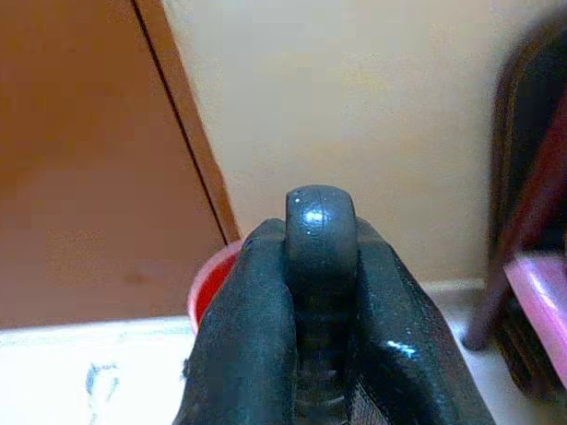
Prompt: Compute the depth of the spot at pixel (411, 68) in camera coordinates. In inches, please. Answer in JSON.
Response: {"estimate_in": 19.9}

Prompt: So how far away from us is the spot at pixel (325, 191) in this picture in inches? Answer in JSON.
Response: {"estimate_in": 3.0}

Prompt: The spot at pixel (162, 146) to the spot at pixel (547, 310), how far in inches? Answer in JSON.
Response: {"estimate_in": 23.9}

Prompt: Roughly how far is the spot at pixel (345, 302) from the spot at pixel (325, 191) in the actual scene in inches? Answer in JSON.
Response: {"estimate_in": 0.9}

